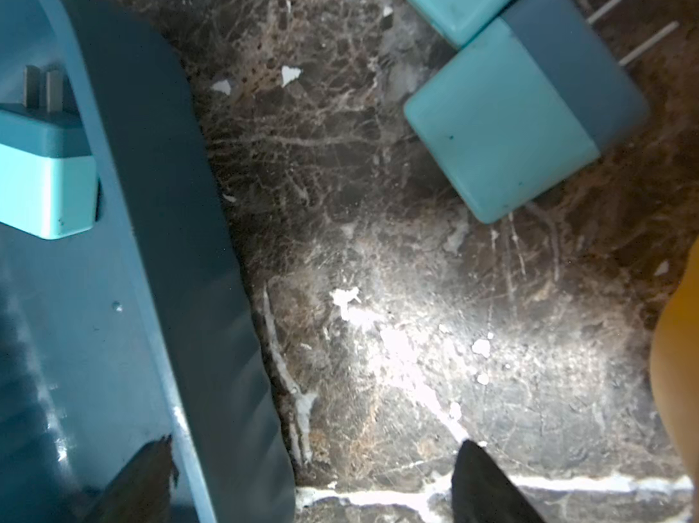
1. the 3d offset from hand to the light blue plug seen at column 41, row 179 in hand frame
left by 102 millimeters; up by 24 millimeters; forward by 88 millimeters
2. How far forward until the jaws are level with the smooth teal bin seen at column 24, row 355?
102 millimeters
3. which way to nudge the arm for the smooth teal bin seen at column 24, row 355, left or right
left
